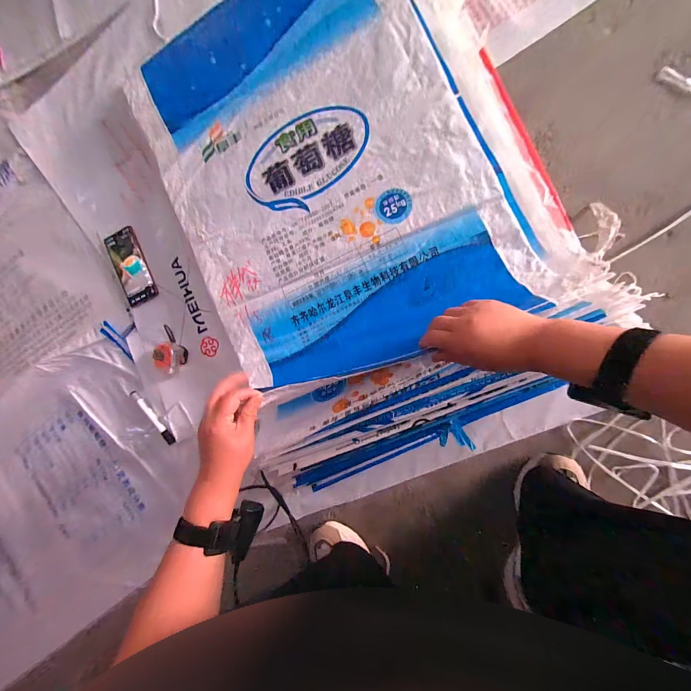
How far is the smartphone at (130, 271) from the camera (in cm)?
64.0
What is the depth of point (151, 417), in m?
0.629
